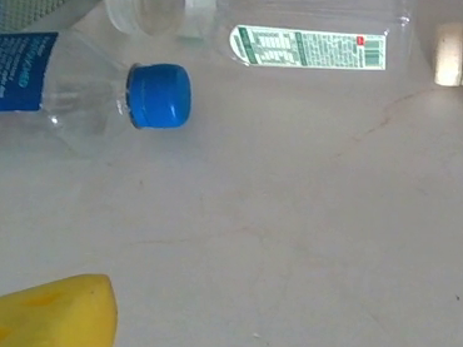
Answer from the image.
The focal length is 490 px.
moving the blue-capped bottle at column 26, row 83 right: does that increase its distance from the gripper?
nope
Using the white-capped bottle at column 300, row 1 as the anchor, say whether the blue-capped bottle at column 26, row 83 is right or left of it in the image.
left
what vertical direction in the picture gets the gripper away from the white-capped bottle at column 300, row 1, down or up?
down
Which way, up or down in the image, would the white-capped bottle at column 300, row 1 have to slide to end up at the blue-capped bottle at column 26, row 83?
down
